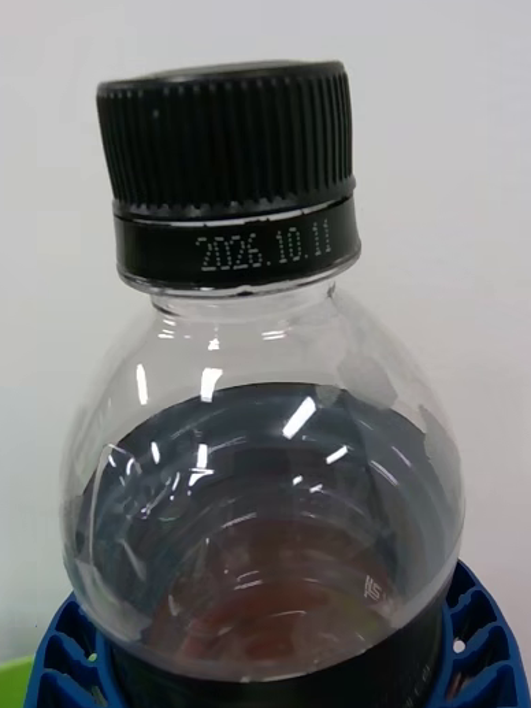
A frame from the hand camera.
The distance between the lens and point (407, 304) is 0.30 m.
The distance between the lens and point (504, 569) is 0.31 m.
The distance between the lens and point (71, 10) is 0.33 m.
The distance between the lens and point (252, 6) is 0.29 m.
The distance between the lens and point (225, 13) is 0.30 m.
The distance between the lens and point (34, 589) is 0.44 m.
